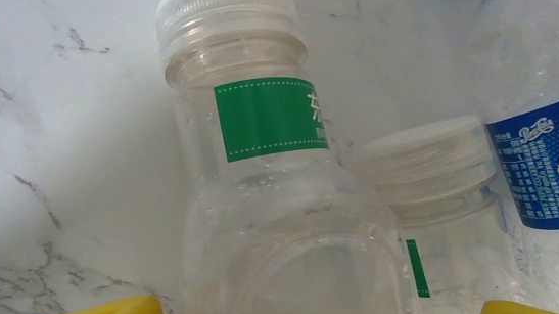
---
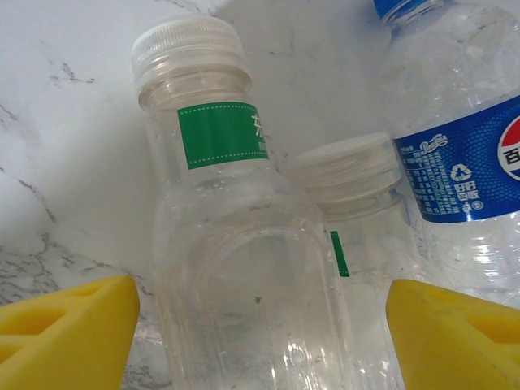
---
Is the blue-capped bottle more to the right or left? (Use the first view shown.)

right

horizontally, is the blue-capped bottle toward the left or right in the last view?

right

